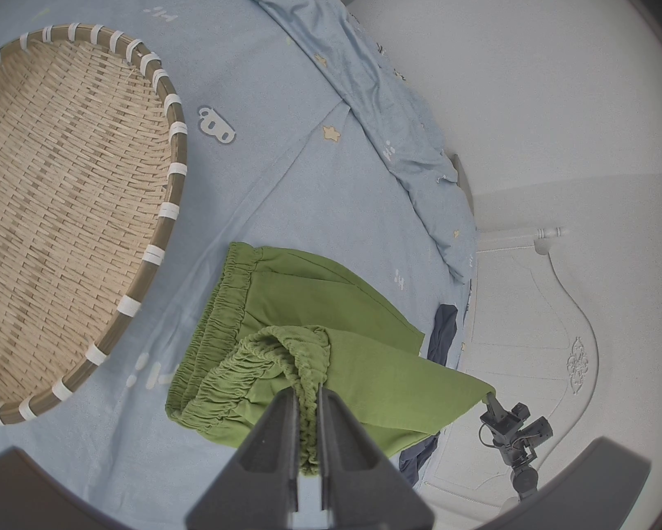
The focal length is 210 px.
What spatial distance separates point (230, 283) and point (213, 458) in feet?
0.625

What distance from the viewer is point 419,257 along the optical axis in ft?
1.766

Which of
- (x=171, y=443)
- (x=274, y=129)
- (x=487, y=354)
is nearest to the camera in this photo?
(x=171, y=443)

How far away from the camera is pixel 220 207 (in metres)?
0.187

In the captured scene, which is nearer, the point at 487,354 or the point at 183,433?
the point at 183,433

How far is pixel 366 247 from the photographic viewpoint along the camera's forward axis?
36.2cm

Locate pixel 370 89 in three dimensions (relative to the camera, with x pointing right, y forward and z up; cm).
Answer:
(9.0, 37.4, 36.7)

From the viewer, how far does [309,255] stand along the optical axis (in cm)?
24.9

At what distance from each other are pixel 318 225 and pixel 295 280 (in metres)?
0.094

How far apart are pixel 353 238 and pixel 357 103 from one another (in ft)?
0.942

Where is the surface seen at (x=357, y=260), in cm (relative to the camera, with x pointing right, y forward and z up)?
(4.2, 34.0, 0.8)

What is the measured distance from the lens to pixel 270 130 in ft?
0.784

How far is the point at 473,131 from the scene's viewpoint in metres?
1.108

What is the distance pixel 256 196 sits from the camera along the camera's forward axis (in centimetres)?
21.8

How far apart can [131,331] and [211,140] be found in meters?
0.199

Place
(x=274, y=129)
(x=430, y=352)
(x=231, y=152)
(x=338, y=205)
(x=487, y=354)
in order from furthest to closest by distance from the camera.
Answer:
1. (x=487, y=354)
2. (x=430, y=352)
3. (x=338, y=205)
4. (x=274, y=129)
5. (x=231, y=152)

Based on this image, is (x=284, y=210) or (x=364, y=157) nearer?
(x=284, y=210)

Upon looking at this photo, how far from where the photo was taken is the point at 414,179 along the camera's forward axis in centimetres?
49.2

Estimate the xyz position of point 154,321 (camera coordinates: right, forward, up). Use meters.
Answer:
(-0.143, 0.134, -0.044)

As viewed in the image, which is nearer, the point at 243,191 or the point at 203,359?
the point at 203,359

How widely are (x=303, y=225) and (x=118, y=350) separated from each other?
0.768 ft

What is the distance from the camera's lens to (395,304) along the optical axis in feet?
1.386

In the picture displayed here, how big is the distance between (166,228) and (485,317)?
48.14 inches
